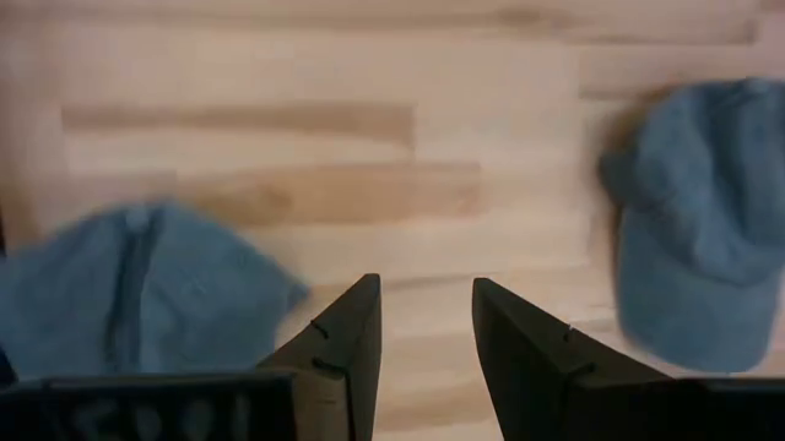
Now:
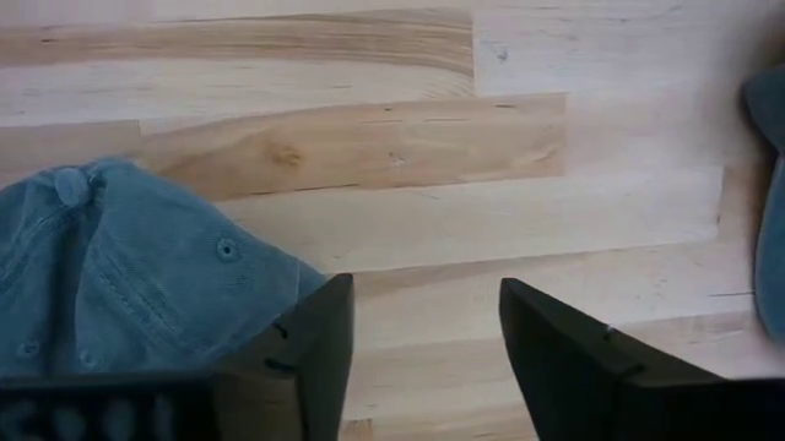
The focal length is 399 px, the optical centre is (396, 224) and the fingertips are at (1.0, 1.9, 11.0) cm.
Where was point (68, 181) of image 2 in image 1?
[135, 214]
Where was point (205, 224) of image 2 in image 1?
[232, 247]
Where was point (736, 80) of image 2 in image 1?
[596, 155]
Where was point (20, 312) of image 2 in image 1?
[91, 307]
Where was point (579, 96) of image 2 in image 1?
[488, 163]
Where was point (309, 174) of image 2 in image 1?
[297, 213]
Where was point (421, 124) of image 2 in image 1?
[377, 179]
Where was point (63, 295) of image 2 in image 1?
[125, 294]
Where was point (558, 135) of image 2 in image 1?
[474, 190]
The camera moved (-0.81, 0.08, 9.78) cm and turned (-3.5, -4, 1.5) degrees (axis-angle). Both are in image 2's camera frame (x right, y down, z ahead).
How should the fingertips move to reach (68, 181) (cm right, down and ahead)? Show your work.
Match in image 1: (135, 214)
Lens distortion: small
With the camera's turn undone = (135, 214) rotated by (3.5, 4, -1.5) degrees = (172, 197)
Disparity in x = 172 - 68 = 104 px
Pixels from centre = 172 - 396 = -224 px
Depth = (focal length * move right - pixels from centre * move ahead) / disparity = (399 * (-0.81) - (-224) * 9.78) / 104 = (-323.19 - (-2190.72)) / 104 = 1867.53 / 104 = 18.0 cm
Right of the camera: about -15.0 cm
Down from the camera: about -2.0 cm
From the fingertips = (right, down, depth) - fingertips = (-15.0, -2.0, 18.0) - (1.0, 1.9, 11.0) = (-16.0, -3.9, 7.0) cm
Would the fingertips close on that exact spot? no
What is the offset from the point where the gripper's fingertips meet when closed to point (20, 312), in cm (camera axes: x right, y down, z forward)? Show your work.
Match in image 1: (91, 307)
Lens distortion: small
With the camera's turn undone = (91, 307) rotated by (3.5, 4, -1.5) degrees = (138, 286)
Disparity in x = 138 - 20 = 118 px
Pixels from centre = 138 - 396 = -258 px
Depth = (focal length * move right - pixels from centre * move ahead) / disparity = (399 * (-0.81) - (-258) * 9.78) / 118 = (-323.19 - (-2523.24)) / 118 = 2200.05 / 118 = 18.6 cm
Right of the camera: about -17.8 cm
Down from the camera: about 4.2 cm
From the fingertips = (right, down, depth) - fingertips = (-17.8, 4.2, 18.6) - (1.0, 1.9, 11.0) = (-18.8, 2.3, 7.6) cm
Would the fingertips close on that exact spot? no
